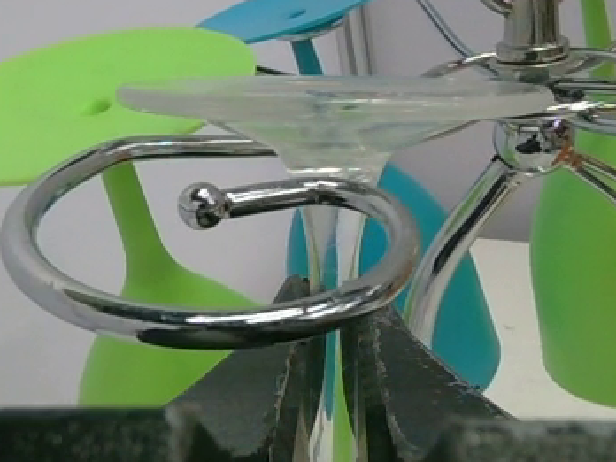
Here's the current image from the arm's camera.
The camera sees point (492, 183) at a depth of 0.18 m.
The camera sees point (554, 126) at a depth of 0.16 m.
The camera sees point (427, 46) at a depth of 0.76 m.
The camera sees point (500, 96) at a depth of 0.11 m.
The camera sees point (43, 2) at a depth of 0.47 m.
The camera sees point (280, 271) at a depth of 0.72 m.
